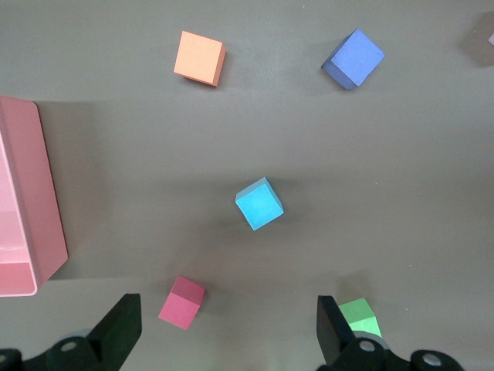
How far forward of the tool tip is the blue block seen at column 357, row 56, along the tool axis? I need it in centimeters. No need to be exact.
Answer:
30
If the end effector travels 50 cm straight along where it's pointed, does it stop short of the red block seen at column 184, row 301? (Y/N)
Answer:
N.
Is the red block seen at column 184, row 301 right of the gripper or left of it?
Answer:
left
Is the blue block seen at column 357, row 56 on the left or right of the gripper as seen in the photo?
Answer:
right
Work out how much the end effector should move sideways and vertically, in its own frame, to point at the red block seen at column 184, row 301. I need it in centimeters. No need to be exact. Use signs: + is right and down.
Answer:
-11, 17
